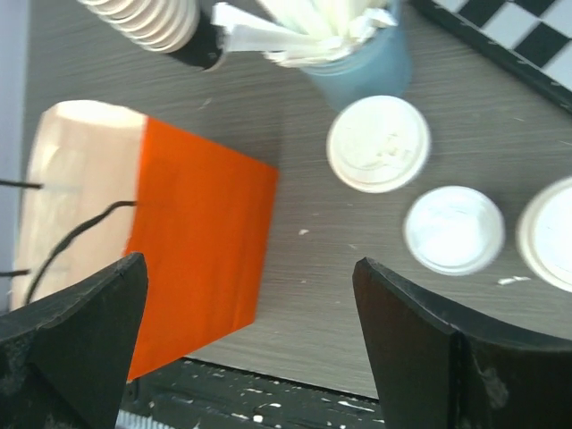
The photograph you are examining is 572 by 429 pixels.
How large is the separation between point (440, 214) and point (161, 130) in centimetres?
29.3

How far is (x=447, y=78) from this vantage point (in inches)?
17.64

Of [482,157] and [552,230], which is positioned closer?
[552,230]

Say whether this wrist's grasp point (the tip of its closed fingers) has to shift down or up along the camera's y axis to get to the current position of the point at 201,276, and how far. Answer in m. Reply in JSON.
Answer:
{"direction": "down", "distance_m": 0.042}

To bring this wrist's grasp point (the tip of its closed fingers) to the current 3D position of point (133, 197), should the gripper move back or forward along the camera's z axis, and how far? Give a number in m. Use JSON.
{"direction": "forward", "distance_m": 0.127}

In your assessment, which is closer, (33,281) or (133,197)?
(133,197)

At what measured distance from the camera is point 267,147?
20.71 inches

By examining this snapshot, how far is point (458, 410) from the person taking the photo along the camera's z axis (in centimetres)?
7.6

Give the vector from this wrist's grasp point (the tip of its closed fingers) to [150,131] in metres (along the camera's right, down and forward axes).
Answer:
(-0.084, -0.080, 0.127)

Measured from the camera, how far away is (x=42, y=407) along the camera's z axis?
0.074 m

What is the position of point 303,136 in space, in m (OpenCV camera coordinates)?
(0.022, -0.102, 0.508)

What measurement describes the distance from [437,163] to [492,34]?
0.459ft

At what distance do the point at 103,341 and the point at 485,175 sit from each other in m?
0.426

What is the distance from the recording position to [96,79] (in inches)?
25.73

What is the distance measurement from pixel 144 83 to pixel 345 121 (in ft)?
1.297

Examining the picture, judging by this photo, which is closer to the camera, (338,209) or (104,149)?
(104,149)

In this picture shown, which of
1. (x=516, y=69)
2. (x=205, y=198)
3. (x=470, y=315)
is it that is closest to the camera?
(x=470, y=315)

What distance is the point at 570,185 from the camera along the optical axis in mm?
299

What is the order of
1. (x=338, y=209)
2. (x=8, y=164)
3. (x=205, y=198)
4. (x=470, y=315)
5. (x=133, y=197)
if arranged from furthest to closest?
(x=8, y=164)
(x=338, y=209)
(x=205, y=198)
(x=133, y=197)
(x=470, y=315)

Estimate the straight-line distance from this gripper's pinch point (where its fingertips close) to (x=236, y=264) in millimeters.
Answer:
306

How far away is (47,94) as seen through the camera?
701 millimetres

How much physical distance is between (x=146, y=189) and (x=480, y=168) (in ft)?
1.142

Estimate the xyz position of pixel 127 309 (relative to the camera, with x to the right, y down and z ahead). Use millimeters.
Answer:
(-52, 31, 124)

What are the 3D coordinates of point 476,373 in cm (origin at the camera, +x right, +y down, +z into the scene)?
(3.4, 2.8, 7.0)

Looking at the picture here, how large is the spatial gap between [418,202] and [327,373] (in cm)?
23.4

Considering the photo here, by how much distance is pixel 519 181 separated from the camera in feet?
1.369

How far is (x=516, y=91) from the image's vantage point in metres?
0.423
